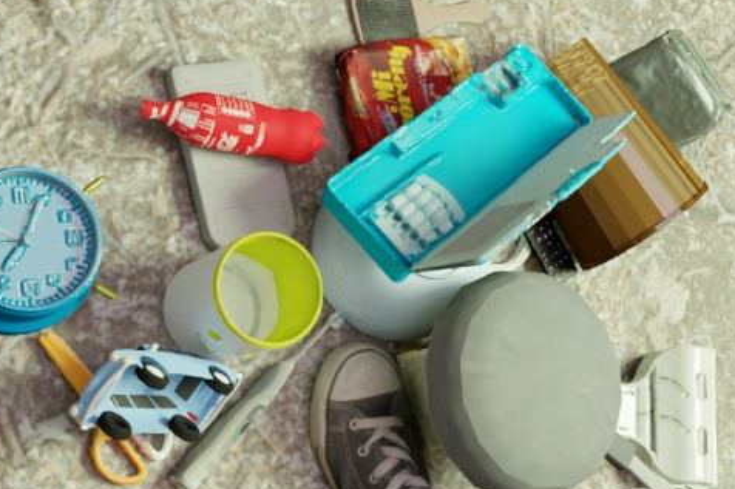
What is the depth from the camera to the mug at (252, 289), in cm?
102.7
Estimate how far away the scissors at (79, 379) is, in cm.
100.5
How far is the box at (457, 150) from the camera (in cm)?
108.2
